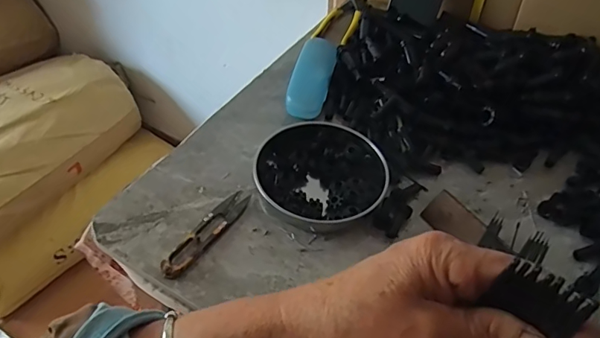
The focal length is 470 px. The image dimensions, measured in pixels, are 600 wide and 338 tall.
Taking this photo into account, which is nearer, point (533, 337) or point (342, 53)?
point (533, 337)

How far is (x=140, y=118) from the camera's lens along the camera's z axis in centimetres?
141.1

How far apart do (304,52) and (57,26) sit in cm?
124.5

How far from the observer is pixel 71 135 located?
1206 mm

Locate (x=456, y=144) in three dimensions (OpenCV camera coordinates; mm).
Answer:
(191, -29, 571)

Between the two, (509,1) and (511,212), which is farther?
(509,1)

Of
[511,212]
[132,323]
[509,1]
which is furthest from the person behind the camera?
[509,1]

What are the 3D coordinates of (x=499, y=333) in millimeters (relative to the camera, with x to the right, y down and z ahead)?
(90, 74, 211)

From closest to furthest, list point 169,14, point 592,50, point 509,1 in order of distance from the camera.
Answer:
point 592,50, point 509,1, point 169,14

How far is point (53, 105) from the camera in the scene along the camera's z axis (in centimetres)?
121.4

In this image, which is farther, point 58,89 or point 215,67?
point 215,67

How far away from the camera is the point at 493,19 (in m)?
0.75

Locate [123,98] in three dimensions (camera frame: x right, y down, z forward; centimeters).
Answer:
(-49.5, -19.8, 131.8)

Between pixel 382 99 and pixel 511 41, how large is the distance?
0.773ft

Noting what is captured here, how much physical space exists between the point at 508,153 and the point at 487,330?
16.07 inches

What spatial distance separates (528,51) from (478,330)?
0.53m

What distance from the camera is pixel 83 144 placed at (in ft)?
3.99

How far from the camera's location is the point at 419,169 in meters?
0.54

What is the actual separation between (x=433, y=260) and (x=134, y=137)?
135.6 centimetres

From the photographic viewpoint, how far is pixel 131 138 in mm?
1422

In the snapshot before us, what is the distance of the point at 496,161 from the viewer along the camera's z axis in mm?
564

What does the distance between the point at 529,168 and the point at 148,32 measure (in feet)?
4.99

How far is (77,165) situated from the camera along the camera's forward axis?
122.2 cm
